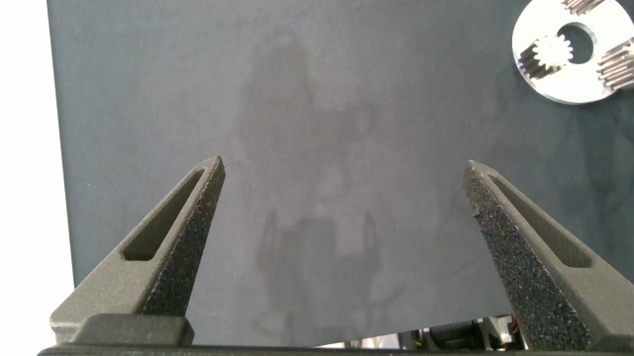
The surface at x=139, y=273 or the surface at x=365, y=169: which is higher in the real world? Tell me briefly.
It's the surface at x=139, y=273.
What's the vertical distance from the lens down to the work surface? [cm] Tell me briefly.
The camera is at 35.3 centimetres.
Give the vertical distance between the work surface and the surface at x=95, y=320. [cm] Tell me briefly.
It's 28.9 centimetres up.
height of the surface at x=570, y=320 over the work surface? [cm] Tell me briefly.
Its height is 28.2 centimetres.
